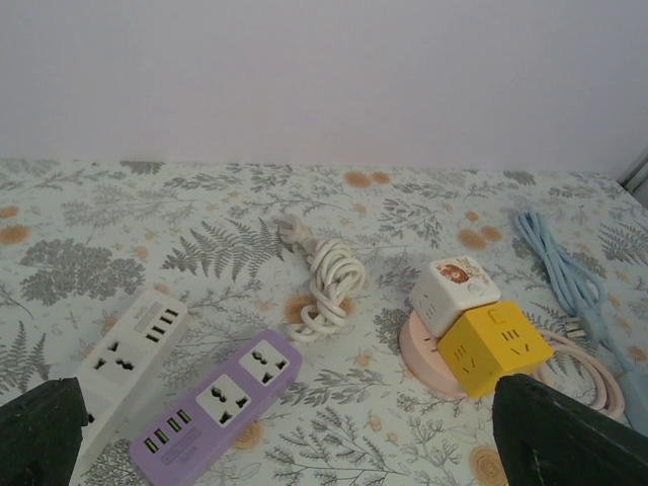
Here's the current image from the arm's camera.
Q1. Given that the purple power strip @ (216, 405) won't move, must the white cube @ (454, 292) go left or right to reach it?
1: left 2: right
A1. 1

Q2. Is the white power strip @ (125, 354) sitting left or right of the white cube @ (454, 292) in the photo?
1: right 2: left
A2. 2

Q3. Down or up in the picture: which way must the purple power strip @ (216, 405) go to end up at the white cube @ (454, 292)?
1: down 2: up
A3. 2

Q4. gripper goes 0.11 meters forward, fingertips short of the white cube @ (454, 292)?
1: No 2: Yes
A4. 2

